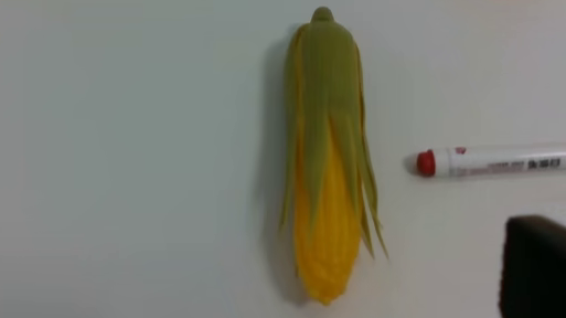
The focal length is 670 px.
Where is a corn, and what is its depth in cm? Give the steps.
Position in the image: (326, 168)
Opposite edges: (286, 161), (368, 150)
Apparent size = √((368 − 286)² + (161 − 150)²) = 83 px
True size ≈ 4.6 cm
Depth = focal length × true size ÷ apparent size = 670 × 4.6 ÷ 83 = 37.1 cm
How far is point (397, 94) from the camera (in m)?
0.438
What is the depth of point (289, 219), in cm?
37.7
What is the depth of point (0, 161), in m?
0.419
